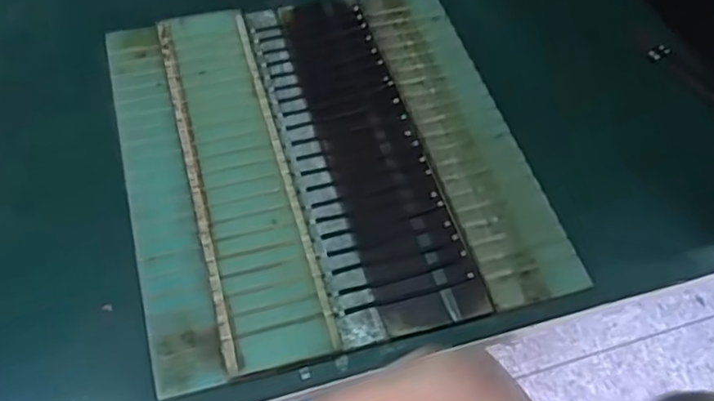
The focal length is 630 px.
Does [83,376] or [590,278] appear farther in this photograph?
[590,278]

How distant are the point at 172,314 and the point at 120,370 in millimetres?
39

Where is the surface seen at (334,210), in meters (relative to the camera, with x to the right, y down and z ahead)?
(-0.015, 0.006, 0.402)

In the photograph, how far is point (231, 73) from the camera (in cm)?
43.9

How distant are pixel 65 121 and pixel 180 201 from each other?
10.4 centimetres

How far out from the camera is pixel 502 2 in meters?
0.514

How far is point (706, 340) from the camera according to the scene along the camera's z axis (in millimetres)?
1239

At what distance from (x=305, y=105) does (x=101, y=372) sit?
214 millimetres

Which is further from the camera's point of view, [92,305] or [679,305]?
[679,305]

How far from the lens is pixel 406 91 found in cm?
45.7

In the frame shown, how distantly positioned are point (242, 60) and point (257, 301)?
18.0cm

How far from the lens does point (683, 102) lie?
0.498 m

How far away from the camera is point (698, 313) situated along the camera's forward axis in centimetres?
126.6

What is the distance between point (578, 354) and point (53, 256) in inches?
40.67

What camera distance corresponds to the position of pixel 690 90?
499 millimetres

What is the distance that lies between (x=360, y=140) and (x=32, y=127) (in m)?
0.220

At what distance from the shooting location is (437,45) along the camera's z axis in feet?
1.580

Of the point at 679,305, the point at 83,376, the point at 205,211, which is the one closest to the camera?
the point at 83,376

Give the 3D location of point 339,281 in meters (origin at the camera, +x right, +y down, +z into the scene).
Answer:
(-0.011, 0.047, 0.378)

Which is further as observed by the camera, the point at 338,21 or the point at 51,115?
the point at 338,21

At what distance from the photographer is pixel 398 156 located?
426 mm

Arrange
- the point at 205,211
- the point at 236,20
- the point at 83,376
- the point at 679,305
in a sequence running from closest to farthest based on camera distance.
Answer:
the point at 83,376 < the point at 205,211 < the point at 236,20 < the point at 679,305

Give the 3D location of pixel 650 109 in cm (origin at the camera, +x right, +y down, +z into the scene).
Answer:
(22.1, -7.0, 49.5)
